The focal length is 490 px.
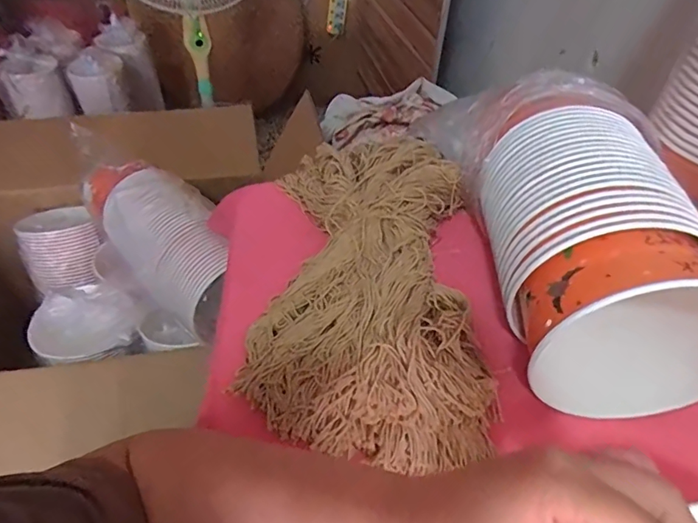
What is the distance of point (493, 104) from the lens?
543 millimetres

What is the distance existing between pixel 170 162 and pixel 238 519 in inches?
48.41

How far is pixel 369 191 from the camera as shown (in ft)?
1.709

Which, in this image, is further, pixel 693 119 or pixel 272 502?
pixel 693 119

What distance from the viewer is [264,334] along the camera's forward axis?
1.440 feet

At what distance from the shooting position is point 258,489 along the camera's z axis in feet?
0.852

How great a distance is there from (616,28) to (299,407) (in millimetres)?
875

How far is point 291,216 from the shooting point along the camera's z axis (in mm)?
520

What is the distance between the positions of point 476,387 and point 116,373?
0.659 m

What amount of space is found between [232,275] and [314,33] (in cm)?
206.8

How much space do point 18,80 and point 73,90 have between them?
184 mm

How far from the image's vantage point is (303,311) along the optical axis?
0.445 metres

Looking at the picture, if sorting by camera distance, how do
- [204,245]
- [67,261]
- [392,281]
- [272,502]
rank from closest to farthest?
1. [272,502]
2. [392,281]
3. [204,245]
4. [67,261]

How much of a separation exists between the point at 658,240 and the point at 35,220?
1.192 metres

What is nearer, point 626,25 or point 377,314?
point 377,314

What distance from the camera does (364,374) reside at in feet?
1.271

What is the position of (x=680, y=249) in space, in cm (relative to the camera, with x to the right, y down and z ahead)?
(23.2, -0.9, 34.1)

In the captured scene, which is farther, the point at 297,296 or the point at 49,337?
the point at 49,337

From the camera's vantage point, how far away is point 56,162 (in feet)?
3.356

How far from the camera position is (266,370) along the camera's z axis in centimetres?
40.6

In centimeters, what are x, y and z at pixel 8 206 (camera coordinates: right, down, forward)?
(-73.6, -11.9, 105.0)

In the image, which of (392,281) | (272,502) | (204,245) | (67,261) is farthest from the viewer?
(67,261)

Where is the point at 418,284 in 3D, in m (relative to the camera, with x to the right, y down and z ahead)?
(0.060, 0.020, 0.423)
